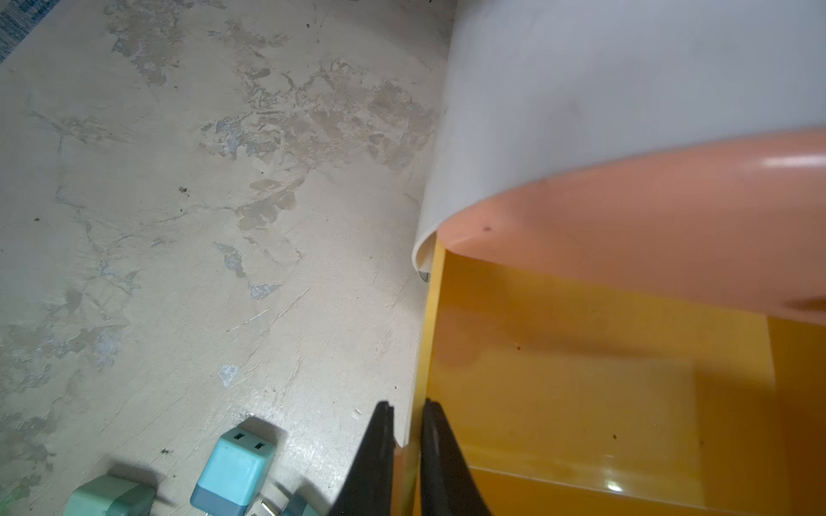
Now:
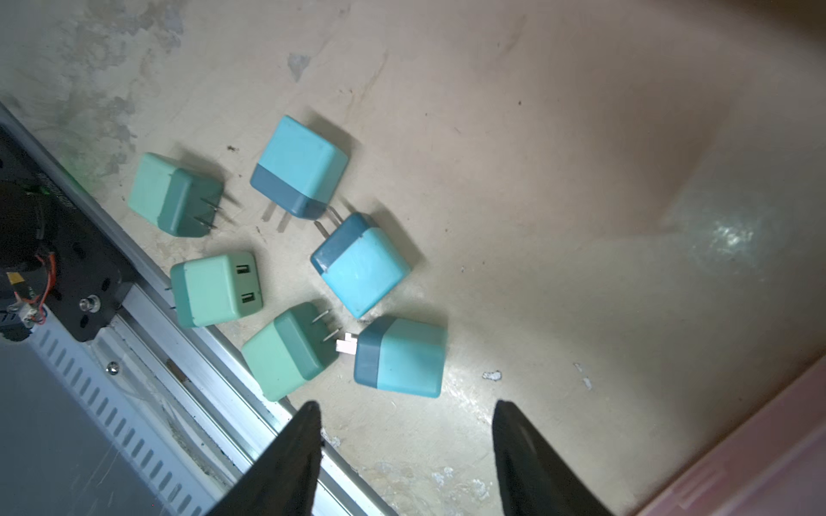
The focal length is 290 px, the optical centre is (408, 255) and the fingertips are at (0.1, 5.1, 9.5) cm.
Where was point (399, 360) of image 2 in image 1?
out of view
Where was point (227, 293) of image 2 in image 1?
out of view
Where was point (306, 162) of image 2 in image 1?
[241, 477]
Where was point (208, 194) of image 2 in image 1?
[142, 509]
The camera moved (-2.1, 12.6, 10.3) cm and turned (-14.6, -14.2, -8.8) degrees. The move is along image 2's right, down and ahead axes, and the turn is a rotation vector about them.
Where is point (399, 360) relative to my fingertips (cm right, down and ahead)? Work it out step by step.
Match in image 1: out of view, so can't triangulate
Depth by eye ≈ 14.6 cm
Right of the camera ≈ -0.4 cm
Down from the camera ≈ 4.9 cm
From the fingertips = (right, down, depth) - fingertips = (-0.4, 4.9, 14.6) - (0.1, 5.1, 9.5) = (-0.5, -0.2, 5.1) cm
If I closed now, would that point be between the fingertips? no
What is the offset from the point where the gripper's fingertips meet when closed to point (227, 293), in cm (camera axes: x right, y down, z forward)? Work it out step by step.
Match in image 1: out of view, so can't triangulate
Depth by eye ≈ 18.3 cm
Right of the camera ≈ -11.4 cm
Down from the camera ≈ 2.2 cm
From the fingertips = (right, down, depth) - fingertips = (-11.4, 2.2, 18.3) - (0.1, 5.1, 9.5) = (-11.5, -2.9, 8.8) cm
If I closed now, would that point be between the fingertips? no
